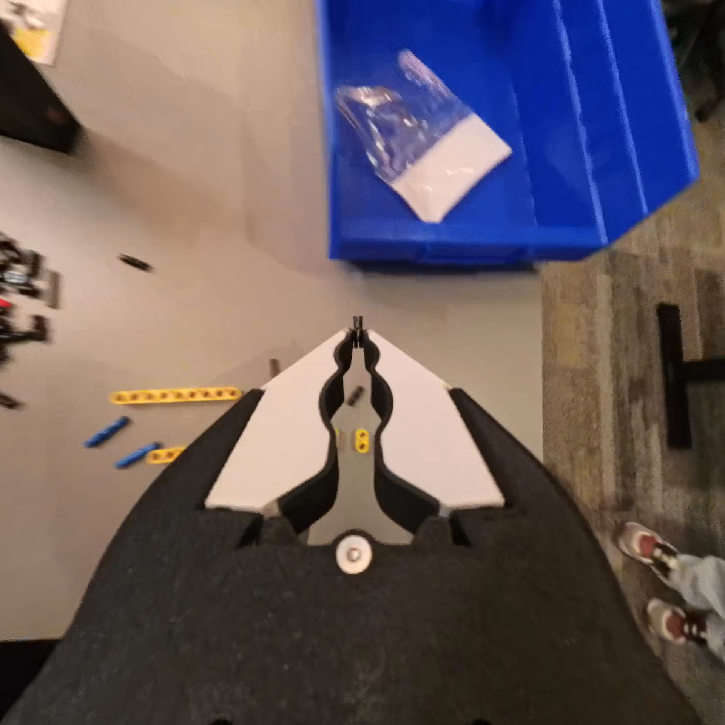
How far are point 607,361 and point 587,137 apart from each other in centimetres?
119.8

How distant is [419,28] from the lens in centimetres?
27.7

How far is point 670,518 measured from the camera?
3.631ft

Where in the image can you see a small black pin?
[357,325]

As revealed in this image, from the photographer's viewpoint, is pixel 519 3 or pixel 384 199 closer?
pixel 384 199

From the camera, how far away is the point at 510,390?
0.807ft

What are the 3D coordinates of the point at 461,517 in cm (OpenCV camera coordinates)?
(2.0, 3.2, 6.2)

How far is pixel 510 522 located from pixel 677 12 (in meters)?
2.37

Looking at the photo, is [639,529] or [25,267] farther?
[639,529]

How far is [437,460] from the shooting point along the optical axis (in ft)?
0.24

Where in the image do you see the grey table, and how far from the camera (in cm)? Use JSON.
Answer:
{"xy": [196, 156], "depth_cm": 22.1}

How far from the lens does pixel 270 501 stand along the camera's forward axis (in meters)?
0.06

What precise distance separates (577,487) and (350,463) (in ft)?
3.87

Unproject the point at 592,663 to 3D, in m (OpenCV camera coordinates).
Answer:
(0.031, 0.040, 0.041)

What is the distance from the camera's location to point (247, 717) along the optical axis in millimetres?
37

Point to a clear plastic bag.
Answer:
(419, 133)

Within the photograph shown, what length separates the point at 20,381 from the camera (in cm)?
18.0

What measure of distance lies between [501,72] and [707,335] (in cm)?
163.7

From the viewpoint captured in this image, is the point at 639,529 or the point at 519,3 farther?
the point at 639,529

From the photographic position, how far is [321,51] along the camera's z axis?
140mm

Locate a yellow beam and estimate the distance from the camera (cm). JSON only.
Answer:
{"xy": [174, 396], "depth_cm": 19.0}

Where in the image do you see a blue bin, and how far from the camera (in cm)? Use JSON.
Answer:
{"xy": [431, 243], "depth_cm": 19.3}
